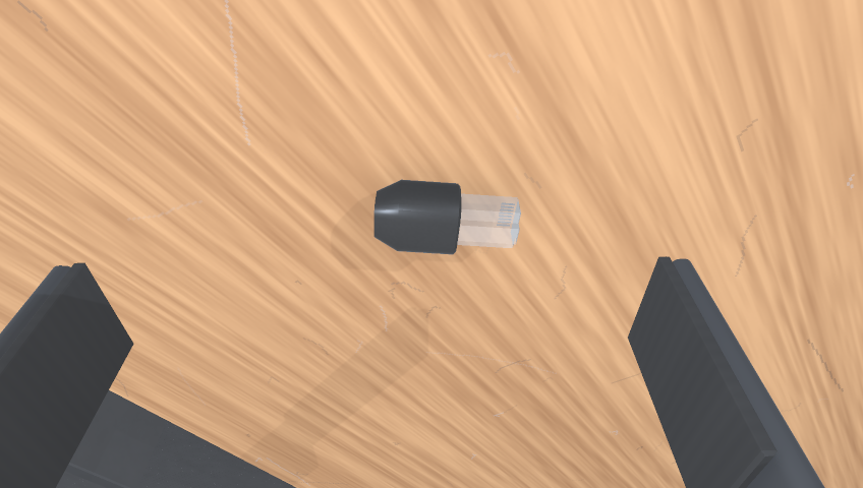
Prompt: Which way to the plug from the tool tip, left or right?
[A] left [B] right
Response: B

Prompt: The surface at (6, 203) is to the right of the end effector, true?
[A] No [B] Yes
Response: A

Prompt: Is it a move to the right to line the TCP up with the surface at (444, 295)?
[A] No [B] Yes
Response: B

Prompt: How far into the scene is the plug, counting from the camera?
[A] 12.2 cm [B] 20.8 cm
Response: A

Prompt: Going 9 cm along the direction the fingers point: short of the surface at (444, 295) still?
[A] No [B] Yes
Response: A

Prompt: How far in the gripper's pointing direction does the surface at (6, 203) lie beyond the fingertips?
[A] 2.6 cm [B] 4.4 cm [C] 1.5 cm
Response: B

